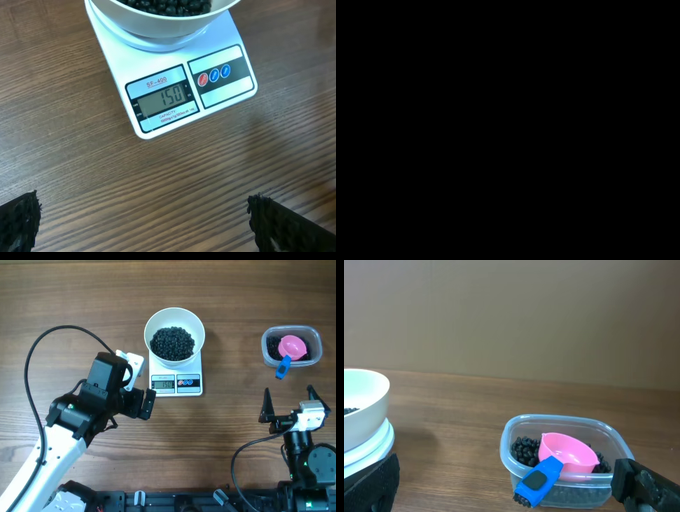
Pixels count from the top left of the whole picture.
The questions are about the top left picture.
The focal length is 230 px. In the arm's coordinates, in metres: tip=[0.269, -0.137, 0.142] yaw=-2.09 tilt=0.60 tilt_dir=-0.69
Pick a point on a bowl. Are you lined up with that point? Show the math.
Bowl: at (157, 20)
Where the gripper would land if lowered straight down: (133, 176)
Offset right in the picture ≈ 0.011 m
Offset up in the picture ≈ 0.118 m
Picture right, in the arm's axes = (cos(yaw), sin(yaw)) = (cos(-2.09), sin(-2.09)) = (-0.496, -0.868)
Picture up, in the arm's axes = (-sin(yaw), cos(yaw)) = (0.868, -0.496)
Move = offset right * picture right + offset up * picture up = 0.011 * (-0.496, -0.868) + 0.118 * (0.868, -0.496) = (0.097, -0.068) m
New position = tip + move = (0.269, -0.137) + (0.097, -0.068) = (0.366, -0.205) m
Length of the move = sqrt(0.097^2 + (-0.068)^2) = 0.118 m
Lined up (within 0.02 m)? 0.118 >= 0.02, so no
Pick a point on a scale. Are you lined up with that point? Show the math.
Scale: at (220, 42)
Where the gripper would land if lowered straight down: (133, 176)
Offset right in the picture ≈ 0.092 m
Offset up in the picture ≈ 0.147 m
Picture right, in the arm's axes = (cos(yaw), sin(yaw)) = (cos(-2.09), sin(-2.09)) = (-0.496, -0.868)
Picture up, in the arm's axes = (-sin(yaw), cos(yaw)) = (0.868, -0.496)
Move = offset right * picture right + offset up * picture up = 0.092 * (-0.496, -0.868) + 0.147 * (0.868, -0.496) = (0.082, -0.153) m
New position = tip + move = (0.269, -0.137) + (0.082, -0.153) = (0.351, -0.290) m
Length of the move = sqrt(0.082^2 + (-0.153)^2) = 0.174 m
Lined up (within 0.02 m)? 0.174 >= 0.02, so no
